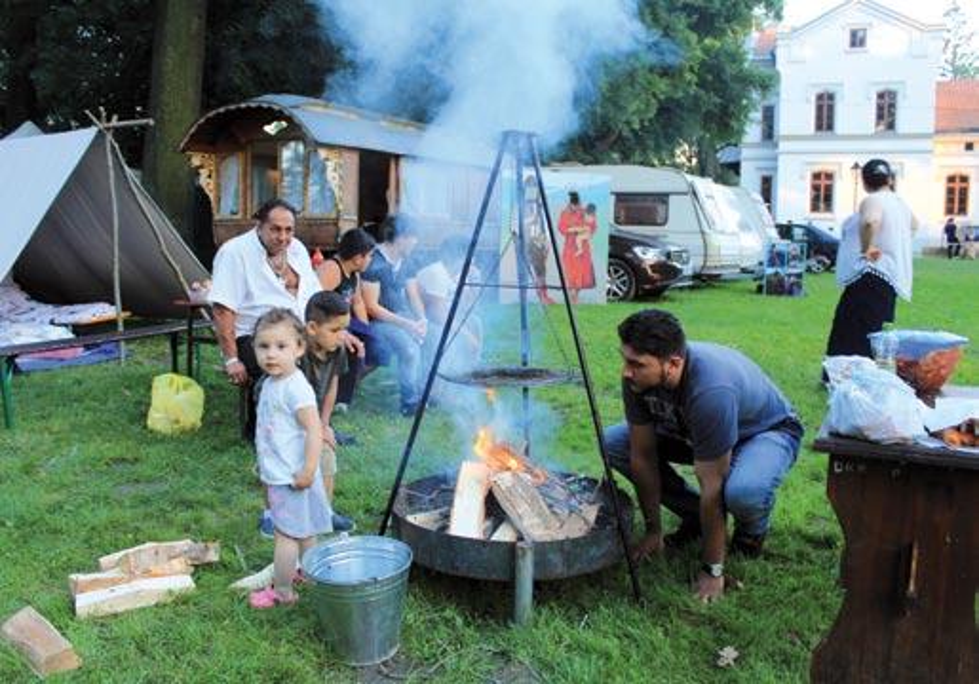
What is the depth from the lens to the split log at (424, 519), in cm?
356.6
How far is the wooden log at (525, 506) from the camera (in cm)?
347.2
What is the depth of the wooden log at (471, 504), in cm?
349.2
